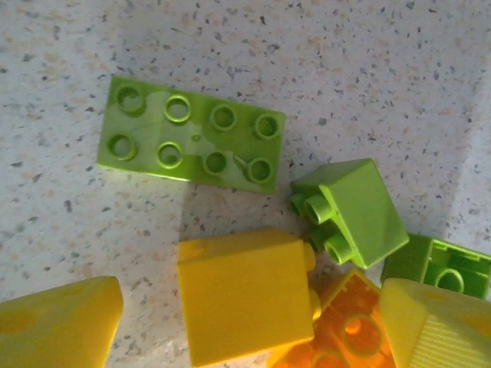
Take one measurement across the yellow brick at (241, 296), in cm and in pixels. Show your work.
Physical size ≈ 3.8 cm
Edges: (181, 306), (308, 286)
Size in pixels = √((308 - 181)² + (306 - 286)²) = 129 px
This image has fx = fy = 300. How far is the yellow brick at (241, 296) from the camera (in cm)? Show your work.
Distance = focal length × physical size / size in pixels = 300 × 3.8 / 129 = 8.8 cm
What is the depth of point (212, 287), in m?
0.086
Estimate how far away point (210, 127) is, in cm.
10.7
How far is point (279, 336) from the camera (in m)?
0.089
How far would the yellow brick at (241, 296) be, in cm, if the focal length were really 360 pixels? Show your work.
Distance = focal length × physical size / size in pixels = 360 × 3.8 / 129 = 10.6 cm
